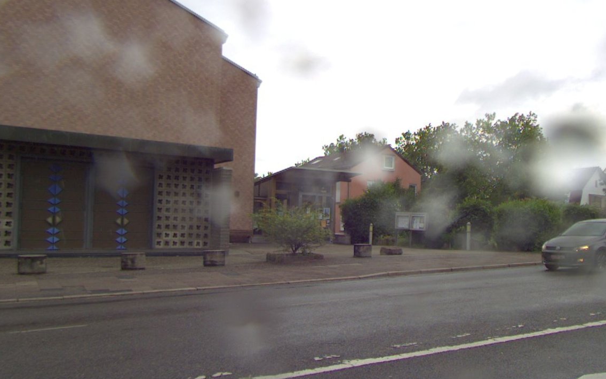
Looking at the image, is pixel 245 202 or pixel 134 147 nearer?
pixel 134 147

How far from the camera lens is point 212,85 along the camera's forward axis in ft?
82.7

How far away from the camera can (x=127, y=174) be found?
1977 cm

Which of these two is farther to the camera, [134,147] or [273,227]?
[134,147]

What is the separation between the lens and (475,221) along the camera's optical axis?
23.5m

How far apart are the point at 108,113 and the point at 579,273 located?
18986mm

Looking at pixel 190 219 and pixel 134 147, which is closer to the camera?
pixel 134 147

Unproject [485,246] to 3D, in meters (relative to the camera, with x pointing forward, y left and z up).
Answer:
(20.75, -7.39, -2.23)

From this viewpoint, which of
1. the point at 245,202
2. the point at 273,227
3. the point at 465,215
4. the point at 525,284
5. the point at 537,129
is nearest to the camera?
the point at 525,284

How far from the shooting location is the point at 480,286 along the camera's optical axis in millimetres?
9916

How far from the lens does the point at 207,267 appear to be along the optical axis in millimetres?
13427

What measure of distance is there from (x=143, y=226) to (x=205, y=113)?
702 cm

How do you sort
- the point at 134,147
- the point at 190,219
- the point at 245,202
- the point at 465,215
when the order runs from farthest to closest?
the point at 245,202 > the point at 465,215 > the point at 190,219 > the point at 134,147

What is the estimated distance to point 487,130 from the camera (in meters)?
66.6

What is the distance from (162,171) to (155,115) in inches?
177

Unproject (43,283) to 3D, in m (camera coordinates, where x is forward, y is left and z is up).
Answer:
(10.90, 5.23, -1.84)

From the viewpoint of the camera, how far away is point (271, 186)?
29.4 meters

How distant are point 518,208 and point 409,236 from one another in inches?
258

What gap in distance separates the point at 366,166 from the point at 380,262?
37751 mm

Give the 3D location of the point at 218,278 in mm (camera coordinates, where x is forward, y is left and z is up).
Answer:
(12071, 1906, -1948)

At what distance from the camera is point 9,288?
1019 centimetres

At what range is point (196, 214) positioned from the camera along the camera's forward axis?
20935 mm

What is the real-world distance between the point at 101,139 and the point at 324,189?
1385 cm
